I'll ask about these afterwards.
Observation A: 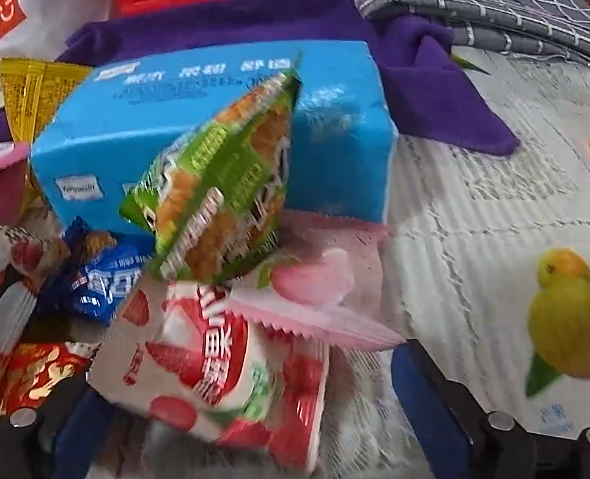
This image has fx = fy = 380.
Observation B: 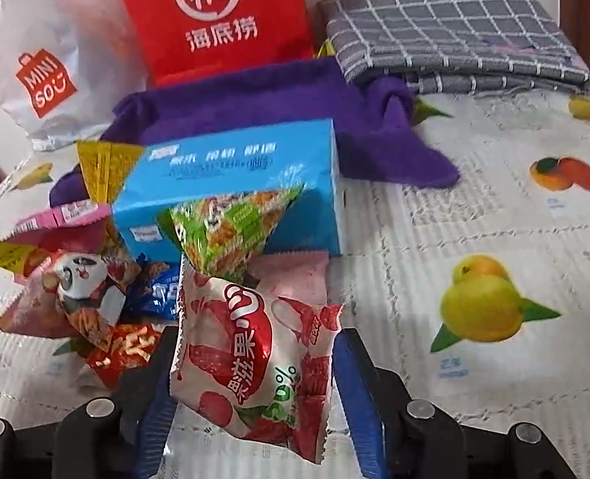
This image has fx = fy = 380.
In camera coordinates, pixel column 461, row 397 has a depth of 16.4cm.
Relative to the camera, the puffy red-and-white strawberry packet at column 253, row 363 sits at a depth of 10.6cm.
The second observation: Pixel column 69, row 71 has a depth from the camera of 41.4cm.
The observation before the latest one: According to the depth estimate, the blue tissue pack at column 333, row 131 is 12.5cm from the camera.
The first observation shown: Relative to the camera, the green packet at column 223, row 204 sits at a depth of 9.7cm.
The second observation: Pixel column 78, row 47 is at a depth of 39.3cm.
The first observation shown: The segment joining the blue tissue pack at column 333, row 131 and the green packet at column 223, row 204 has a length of 5.1cm.
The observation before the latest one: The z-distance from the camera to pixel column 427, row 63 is 22.1cm.
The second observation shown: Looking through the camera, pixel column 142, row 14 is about 39.8cm away.
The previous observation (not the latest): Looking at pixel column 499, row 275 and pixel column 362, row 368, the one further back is pixel column 499, row 275.
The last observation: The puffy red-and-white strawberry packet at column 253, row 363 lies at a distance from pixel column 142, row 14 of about 47.8cm.
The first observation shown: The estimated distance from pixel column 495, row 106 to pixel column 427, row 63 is 6.1cm.
